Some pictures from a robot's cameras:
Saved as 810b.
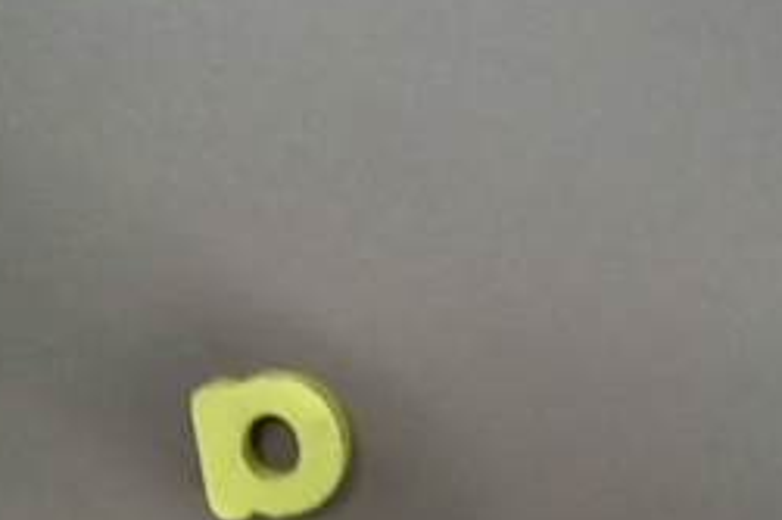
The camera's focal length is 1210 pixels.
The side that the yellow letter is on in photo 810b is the left.
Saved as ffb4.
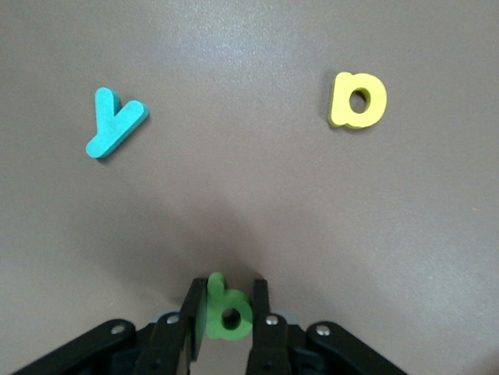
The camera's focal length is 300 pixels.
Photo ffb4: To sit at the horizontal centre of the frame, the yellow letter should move left.
